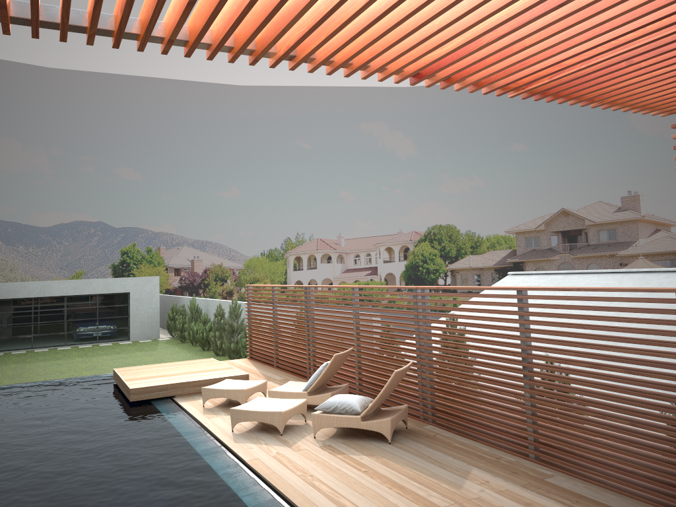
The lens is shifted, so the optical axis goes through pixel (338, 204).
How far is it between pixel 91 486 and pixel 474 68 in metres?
5.36

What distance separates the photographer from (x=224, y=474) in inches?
233

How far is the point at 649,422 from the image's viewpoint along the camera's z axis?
4.85 meters

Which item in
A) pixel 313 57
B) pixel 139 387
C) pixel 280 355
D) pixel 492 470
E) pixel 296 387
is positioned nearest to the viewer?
pixel 313 57

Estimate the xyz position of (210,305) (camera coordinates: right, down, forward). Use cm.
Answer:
(-492, 390, 2245)

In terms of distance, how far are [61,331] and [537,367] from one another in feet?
77.2

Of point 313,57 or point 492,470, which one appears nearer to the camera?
point 313,57

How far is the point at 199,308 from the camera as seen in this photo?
892 inches

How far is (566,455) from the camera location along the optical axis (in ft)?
17.9

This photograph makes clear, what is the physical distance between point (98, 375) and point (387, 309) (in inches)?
288

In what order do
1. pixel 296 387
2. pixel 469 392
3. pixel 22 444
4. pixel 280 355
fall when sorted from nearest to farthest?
pixel 469 392 → pixel 22 444 → pixel 296 387 → pixel 280 355

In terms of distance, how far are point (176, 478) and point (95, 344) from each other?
21.3 metres

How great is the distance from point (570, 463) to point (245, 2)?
515 centimetres

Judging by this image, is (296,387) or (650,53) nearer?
(650,53)

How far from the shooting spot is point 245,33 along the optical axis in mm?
2733

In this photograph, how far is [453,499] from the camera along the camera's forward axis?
5.00 metres

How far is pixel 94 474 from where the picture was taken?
19.9ft

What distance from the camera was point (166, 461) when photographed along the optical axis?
6398 millimetres

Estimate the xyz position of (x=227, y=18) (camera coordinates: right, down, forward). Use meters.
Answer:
(-0.50, -0.84, 2.61)

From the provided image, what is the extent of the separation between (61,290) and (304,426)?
20.4 metres

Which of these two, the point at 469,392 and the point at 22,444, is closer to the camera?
the point at 469,392

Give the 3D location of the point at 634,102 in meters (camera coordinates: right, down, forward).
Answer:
(2.10, -0.72, 4.14)

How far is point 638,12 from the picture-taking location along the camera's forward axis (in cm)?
265
